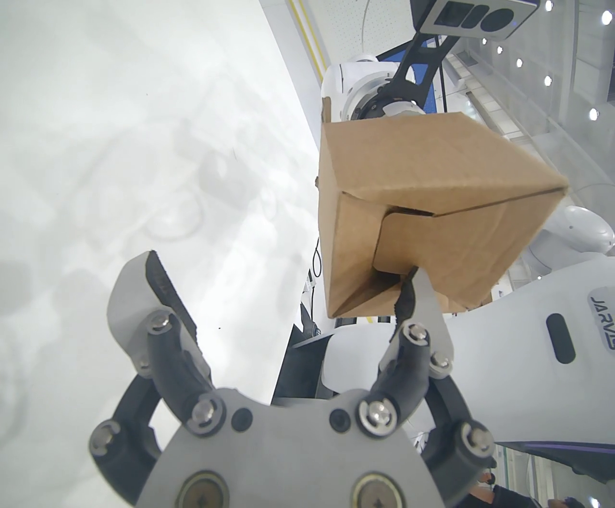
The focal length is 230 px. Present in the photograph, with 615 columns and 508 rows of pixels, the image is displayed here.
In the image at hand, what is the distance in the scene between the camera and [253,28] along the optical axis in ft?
1.405

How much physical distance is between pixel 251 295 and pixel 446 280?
28.6 cm

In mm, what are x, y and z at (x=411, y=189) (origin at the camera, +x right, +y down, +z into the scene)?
(40, -23, 78)

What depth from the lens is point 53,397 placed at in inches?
5.87

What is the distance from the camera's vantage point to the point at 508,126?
14.208ft

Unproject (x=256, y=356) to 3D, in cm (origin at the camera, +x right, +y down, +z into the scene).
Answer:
(-5.7, 15.2, 35.2)

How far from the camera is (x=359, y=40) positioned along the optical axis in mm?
2178

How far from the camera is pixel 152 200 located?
0.777 ft

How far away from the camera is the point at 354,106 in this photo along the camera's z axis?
0.222 m

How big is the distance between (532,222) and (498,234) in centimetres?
1.2

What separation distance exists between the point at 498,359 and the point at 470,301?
0.321 metres

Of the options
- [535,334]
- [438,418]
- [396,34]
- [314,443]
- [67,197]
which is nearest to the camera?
[314,443]

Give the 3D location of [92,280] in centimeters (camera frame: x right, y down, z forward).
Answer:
(-16.7, 1.8, 18.3)

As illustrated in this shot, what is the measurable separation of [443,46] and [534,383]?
15.86 inches

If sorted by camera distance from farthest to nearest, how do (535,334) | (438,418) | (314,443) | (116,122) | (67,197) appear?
(535,334), (116,122), (67,197), (438,418), (314,443)

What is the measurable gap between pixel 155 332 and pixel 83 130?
22.3cm

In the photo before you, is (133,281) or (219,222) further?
(219,222)

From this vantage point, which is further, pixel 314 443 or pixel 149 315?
pixel 149 315

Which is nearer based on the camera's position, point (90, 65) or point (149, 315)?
point (149, 315)

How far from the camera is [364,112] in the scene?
21.2 cm

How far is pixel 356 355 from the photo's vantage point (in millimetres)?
518

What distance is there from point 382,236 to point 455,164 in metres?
0.038

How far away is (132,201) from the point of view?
0.218m
